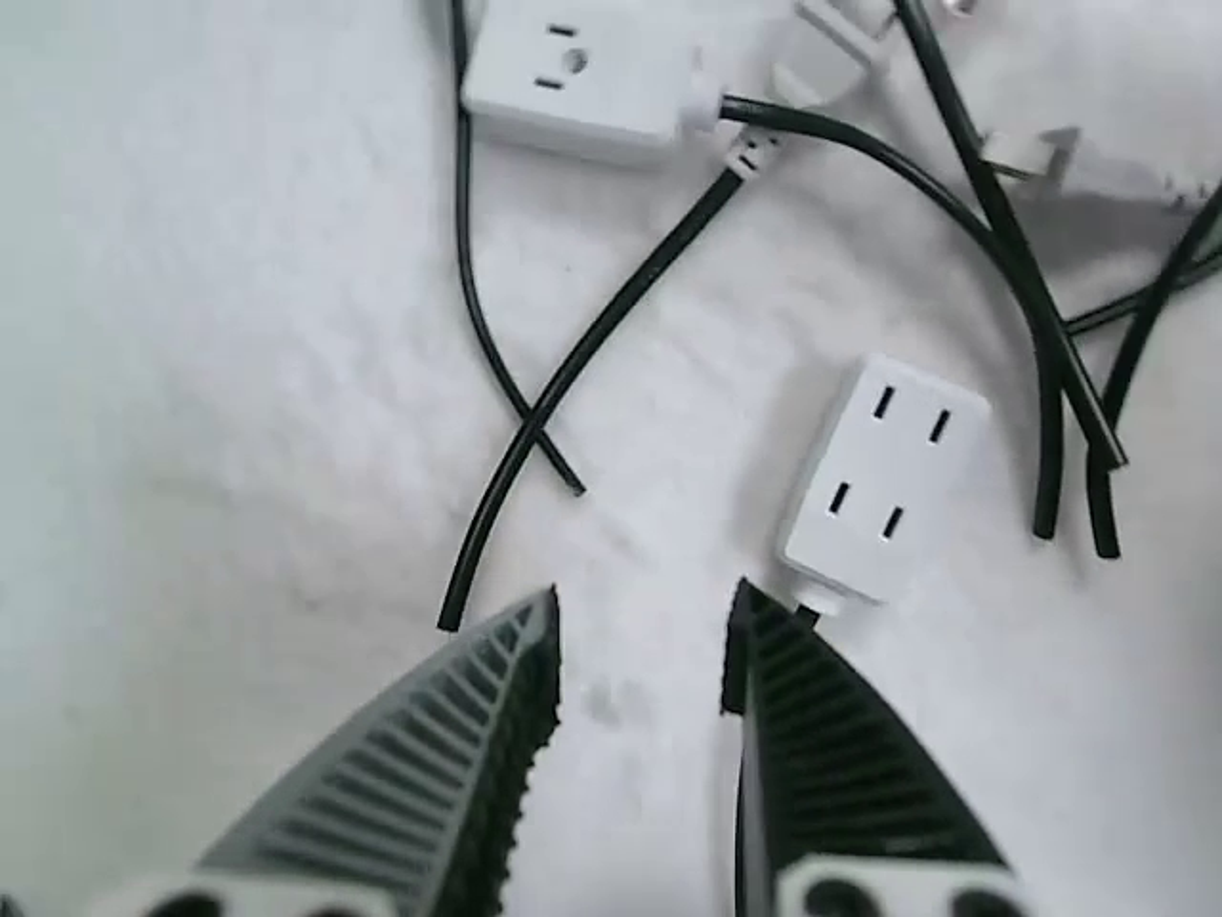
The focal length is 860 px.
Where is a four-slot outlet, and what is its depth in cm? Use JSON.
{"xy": [884, 476], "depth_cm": 18.9}
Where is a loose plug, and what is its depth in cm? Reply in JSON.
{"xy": [1049, 157], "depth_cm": 18.1}
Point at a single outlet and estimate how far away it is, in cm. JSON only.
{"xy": [573, 71], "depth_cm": 19.0}
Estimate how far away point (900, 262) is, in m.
0.194
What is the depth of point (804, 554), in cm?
19.2
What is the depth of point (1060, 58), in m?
0.186
